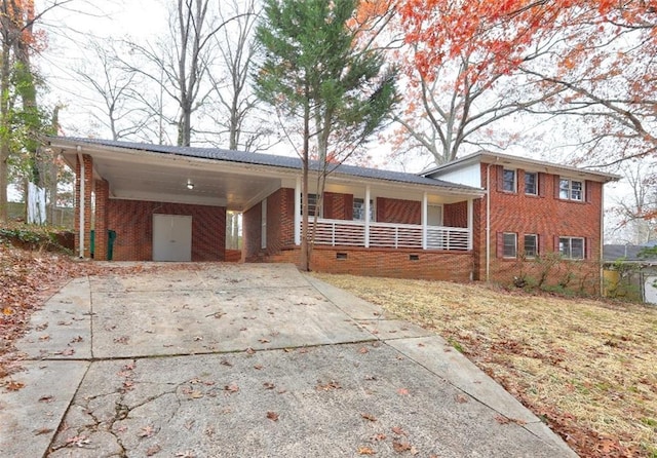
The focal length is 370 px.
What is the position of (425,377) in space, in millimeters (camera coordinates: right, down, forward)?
(982, 1502, 3779)

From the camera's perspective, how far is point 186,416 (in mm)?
2754

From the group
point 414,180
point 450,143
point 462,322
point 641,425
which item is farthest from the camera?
point 450,143

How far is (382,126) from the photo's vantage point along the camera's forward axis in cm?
973

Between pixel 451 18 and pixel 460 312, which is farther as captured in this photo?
pixel 451 18

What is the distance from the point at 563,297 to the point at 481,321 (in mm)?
7560

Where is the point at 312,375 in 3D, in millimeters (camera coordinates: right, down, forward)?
(-155, 1424, 3635)

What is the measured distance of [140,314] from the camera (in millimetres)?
5027

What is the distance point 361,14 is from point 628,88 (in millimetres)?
11198

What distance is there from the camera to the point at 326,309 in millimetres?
5918

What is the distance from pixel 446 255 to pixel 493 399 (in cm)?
1038

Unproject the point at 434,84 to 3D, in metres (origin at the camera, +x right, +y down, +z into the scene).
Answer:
(7.15, -9.70, 25.11)

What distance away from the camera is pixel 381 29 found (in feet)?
59.4

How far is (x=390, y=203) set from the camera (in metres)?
14.5

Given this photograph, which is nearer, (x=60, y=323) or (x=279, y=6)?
(x=60, y=323)

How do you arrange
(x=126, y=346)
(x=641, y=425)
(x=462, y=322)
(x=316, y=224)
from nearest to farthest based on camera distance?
1. (x=641, y=425)
2. (x=126, y=346)
3. (x=462, y=322)
4. (x=316, y=224)

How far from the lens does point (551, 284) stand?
46.0 feet

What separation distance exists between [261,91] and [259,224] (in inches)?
284

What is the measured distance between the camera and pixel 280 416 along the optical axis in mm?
2871

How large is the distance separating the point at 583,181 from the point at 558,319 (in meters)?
12.0

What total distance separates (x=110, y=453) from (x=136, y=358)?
1517 mm

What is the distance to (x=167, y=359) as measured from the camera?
3.72 m

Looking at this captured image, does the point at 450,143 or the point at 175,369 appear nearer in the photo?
the point at 175,369
